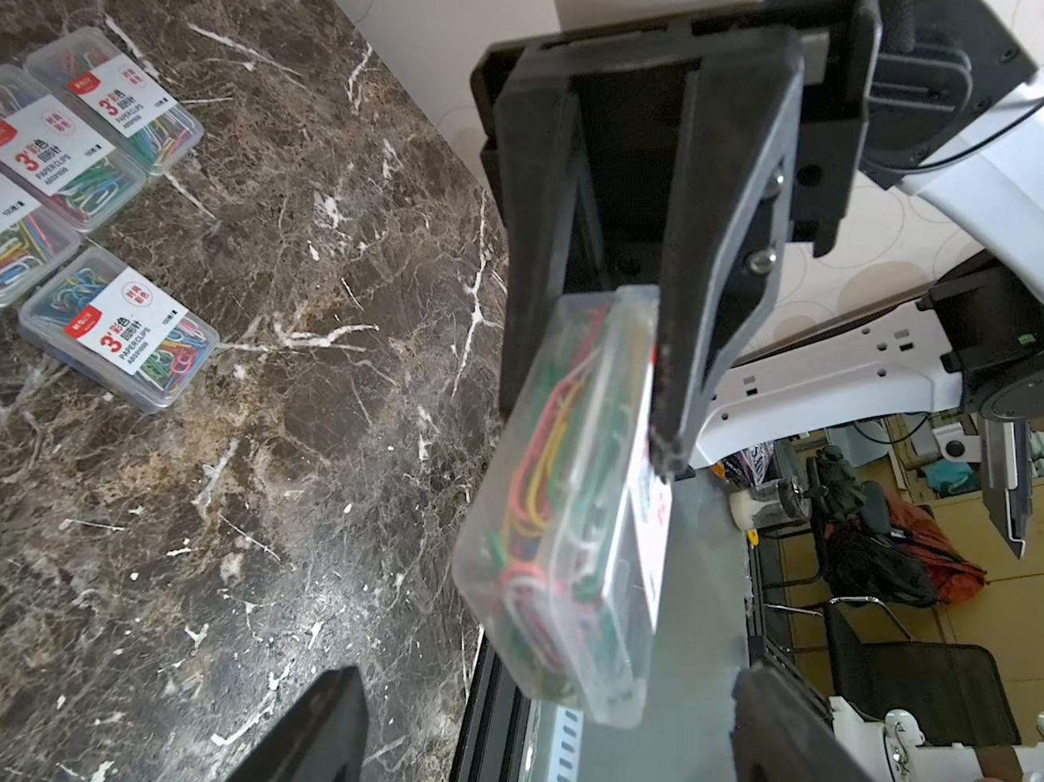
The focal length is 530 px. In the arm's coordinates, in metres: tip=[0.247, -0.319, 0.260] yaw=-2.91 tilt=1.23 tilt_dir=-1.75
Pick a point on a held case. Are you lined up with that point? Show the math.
Held case: pixel (557, 544)
Spot straight below the gripper: (546, 694)
Gap right in the picture ≈ -0.023 m, ignoring height (the point only appears right of the landing spot because of the viewpoint)
Gap up in the picture ≈ 0.016 m
Picture right, in the arm's axes = (cos(yaw), sin(yaw)) = (cos(-2.91), sin(-2.91)) = (-0.973, -0.230)
Picture up, in the arm's axes = (-sin(yaw), cos(yaw)) = (0.230, -0.973)
Move = gap right × picture right + gap up × picture up = -0.023 × (-0.973, -0.230) + 0.016 × (0.230, -0.973) = (0.026, -0.010) m
New position = tip + move = (0.247, -0.319) + (0.026, -0.010) = (0.273, -0.329) m
Length of the move = √(0.026² + (-0.010)²) = 0.028 m
Lined up (within 0.02 m)? 0.028 ≥ 0.02, so no
